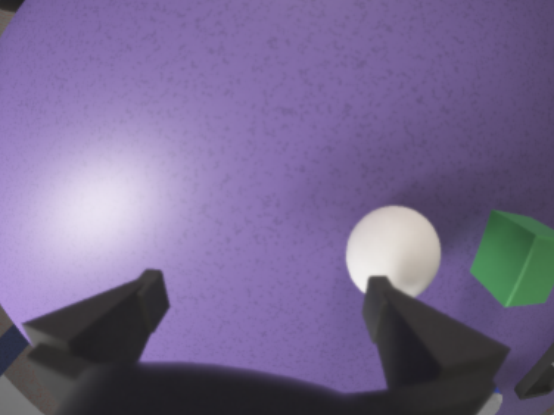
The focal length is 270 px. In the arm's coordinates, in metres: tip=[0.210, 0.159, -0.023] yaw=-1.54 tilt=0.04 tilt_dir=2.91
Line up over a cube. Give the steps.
Cube: at (519, 259)
Where the gripper would land: (273, 234)
Offset right in the image ≈ 0.115 m
Offset up in the image ≈ 0.000 m
Image right, in the arm's axes = (cos(yaw), sin(yaw)) = (cos(-1.54), sin(-1.54)) = (0.031, -1.000)
Image up, in the arm's axes = (-sin(yaw), cos(yaw)) = (1.000, 0.031)
Move = offset right × image right + offset up × image up = 0.115 × (0.031, -1.000) + 0.000 × (1.000, 0.031) = (0.004, -0.115) m
New position = tip + move = (0.210, 0.159) + (0.004, -0.115) = (0.214, 0.044) m
Length of the move = √(0.004² + (-0.115)²) = 0.115 m
Lined up to begin with (within 0.02 m)? 0.115 ≥ 0.02, so no
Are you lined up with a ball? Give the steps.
Ball: at (394, 249)
Where the gripper would land: (273, 234)
Offset right in the image ≈ 0.044 m
Offset up in the image ≈ 0.010 m, ignoring height (the point only appears below the landing spot because of the viewpoint)
Image right, in the arm's axes = (cos(yaw), sin(yaw)) = (cos(-1.54), sin(-1.54)) = (0.031, -1.000)
Image up, in the arm's axes = (-sin(yaw), cos(yaw)) = (1.000, 0.031)
Move = offset right × image right + offset up × image up = 0.044 × (0.031, -1.000) + 0.010 × (1.000, 0.031) = (0.011, -0.044) m
New position = tip + move = (0.210, 0.159) + (0.011, -0.044) = (0.221, 0.115) m
Length of the move = √(0.011² + (-0.044)²) = 0.045 m
Lined up (within 0.02 m)? 0.045 ≥ 0.02, so no
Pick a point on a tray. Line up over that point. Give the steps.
Tray: at (550, 356)
Where the gripper would land: (273, 234)
Offset right in the image ≈ 0.284 m
Offset up in the image ≈ -0.139 m
Image right, in the arm's axes = (cos(yaw), sin(yaw)) = (cos(-1.54), sin(-1.54)) = (0.031, -1.000)
Image up, in the arm's axes = (-sin(yaw), cos(yaw)) = (1.000, 0.031)
Move = offset right × image right + offset up × image up = 0.284 × (0.031, -1.000) + (-0.139) × (1.000, 0.031) = (-0.130, -0.288) m
New position = tip + move = (0.210, 0.159) + (-0.130, -0.288) = (0.080, -0.129) m
Length of the move = √((-0.130)² + (-0.288)²) = 0.316 m
Lined up to begin with (within 0.02 m)? 0.316 ≥ 0.02, so no
